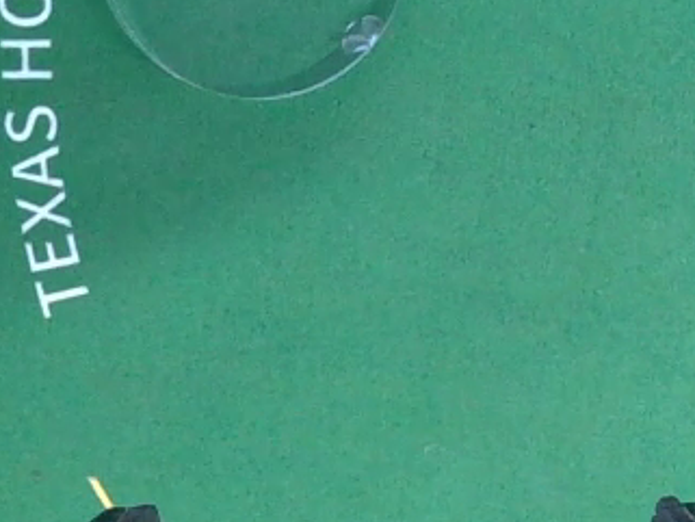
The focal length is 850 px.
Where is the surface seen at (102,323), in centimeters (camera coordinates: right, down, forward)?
(-5.1, 1.3, 18.2)

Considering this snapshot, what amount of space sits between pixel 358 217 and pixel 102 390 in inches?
2.60

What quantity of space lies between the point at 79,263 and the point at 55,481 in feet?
0.159

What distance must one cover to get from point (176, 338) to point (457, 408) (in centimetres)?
6.2

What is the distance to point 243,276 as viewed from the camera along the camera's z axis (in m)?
0.180

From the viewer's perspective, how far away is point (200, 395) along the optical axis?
18.4cm

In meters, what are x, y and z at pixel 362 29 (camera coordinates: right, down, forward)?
(0.003, -0.046, 0.169)

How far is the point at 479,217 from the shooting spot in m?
0.177

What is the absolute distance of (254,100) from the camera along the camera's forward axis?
17.4 cm

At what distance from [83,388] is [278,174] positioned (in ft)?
0.204

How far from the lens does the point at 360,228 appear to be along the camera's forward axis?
17.8 cm

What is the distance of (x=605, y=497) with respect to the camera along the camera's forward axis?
18.6 centimetres

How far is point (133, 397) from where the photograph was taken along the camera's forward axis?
18.5 cm

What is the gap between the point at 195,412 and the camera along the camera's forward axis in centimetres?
18.5

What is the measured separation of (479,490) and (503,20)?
0.331 feet

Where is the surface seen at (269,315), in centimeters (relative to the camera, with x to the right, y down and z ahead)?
(-1.6, 1.1, 18.1)

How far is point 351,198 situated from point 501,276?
0.117 feet

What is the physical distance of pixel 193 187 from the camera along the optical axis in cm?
17.7
